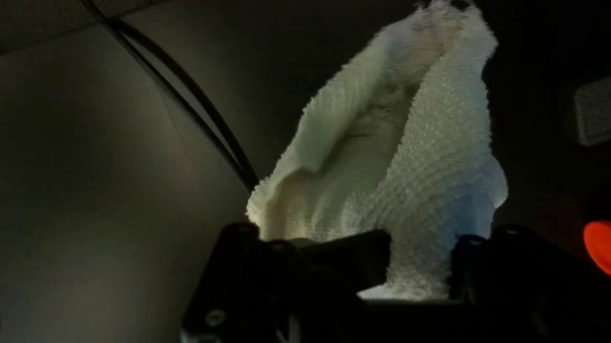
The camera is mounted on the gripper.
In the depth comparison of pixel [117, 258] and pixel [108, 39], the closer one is pixel [108, 39].
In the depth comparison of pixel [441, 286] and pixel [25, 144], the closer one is pixel [441, 286].
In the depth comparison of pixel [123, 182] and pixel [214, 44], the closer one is pixel [214, 44].
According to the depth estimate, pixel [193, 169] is thirty-four centimetres from the camera.
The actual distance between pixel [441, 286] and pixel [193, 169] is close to twenty-seven centimetres.
